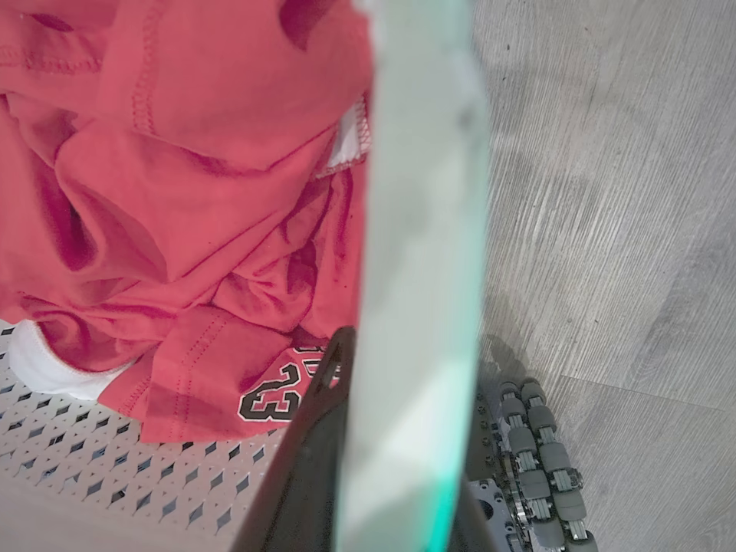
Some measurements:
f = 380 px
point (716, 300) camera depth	15.3 inches
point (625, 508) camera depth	17.8 inches
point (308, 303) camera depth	7.2 inches
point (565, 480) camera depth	10.6 inches
